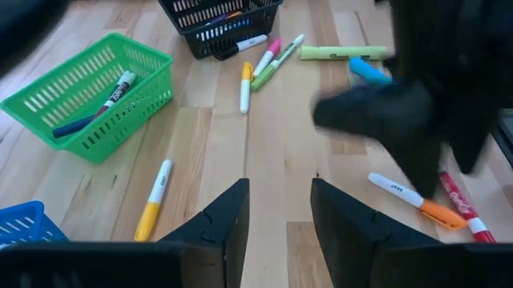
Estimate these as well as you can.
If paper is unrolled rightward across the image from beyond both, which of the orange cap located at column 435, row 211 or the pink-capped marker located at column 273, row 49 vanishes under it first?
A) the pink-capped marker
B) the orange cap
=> A) the pink-capped marker
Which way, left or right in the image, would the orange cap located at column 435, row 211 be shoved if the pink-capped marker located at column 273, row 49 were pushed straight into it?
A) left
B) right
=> B) right
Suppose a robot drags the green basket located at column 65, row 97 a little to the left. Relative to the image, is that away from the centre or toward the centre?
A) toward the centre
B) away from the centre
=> B) away from the centre
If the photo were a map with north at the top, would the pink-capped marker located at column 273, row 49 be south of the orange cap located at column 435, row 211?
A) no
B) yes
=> A) no
